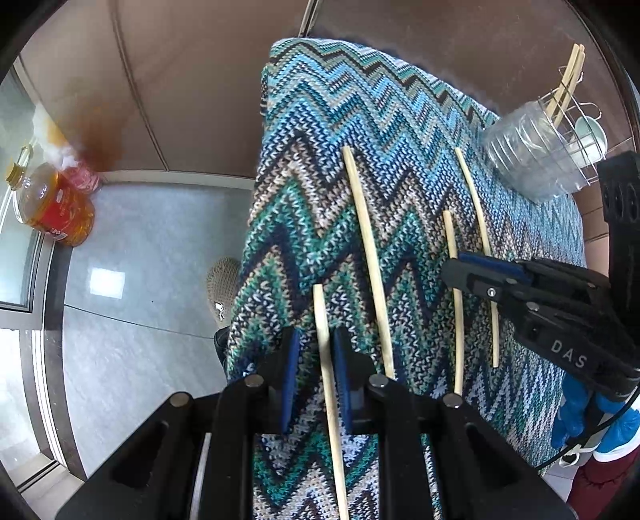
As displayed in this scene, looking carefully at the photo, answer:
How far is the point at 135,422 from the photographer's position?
1.381ft

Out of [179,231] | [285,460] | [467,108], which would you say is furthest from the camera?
[179,231]

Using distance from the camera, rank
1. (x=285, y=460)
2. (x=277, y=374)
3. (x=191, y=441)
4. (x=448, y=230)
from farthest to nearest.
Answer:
(x=448, y=230), (x=285, y=460), (x=277, y=374), (x=191, y=441)

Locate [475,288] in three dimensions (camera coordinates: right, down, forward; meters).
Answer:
(0.093, 0.011, 0.122)

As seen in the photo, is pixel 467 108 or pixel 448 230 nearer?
pixel 448 230

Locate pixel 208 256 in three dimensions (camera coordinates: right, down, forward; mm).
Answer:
(-262, -30, 554)

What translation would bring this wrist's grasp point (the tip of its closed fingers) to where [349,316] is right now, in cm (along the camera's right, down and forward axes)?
(1.7, -1.0, -0.2)

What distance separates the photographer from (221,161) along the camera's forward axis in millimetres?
462

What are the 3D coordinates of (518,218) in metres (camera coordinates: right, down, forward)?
(0.216, -0.054, 0.194)

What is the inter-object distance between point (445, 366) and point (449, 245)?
8.5 centimetres

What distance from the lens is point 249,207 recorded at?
1.964ft

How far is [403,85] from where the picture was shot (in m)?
0.187

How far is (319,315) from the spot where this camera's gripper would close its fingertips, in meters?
0.016

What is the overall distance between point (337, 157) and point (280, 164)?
35mm

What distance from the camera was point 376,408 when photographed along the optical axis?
0.067 m

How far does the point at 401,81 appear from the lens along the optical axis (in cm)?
18.8

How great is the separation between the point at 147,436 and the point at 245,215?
59.3 cm

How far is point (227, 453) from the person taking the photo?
46 mm

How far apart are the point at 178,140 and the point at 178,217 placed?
22.4 centimetres

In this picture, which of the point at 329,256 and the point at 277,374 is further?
the point at 329,256

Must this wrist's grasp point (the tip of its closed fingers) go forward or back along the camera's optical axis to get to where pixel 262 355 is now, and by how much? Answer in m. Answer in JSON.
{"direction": "back", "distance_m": 0.019}

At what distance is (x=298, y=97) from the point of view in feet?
0.447

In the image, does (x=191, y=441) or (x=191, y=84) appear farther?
(x=191, y=84)

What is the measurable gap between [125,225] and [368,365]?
0.695 metres

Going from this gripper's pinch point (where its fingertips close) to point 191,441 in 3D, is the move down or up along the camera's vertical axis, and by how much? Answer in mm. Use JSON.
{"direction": "down", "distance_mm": 18}

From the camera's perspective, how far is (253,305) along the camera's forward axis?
0.113 meters

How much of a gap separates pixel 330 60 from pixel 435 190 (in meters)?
0.149
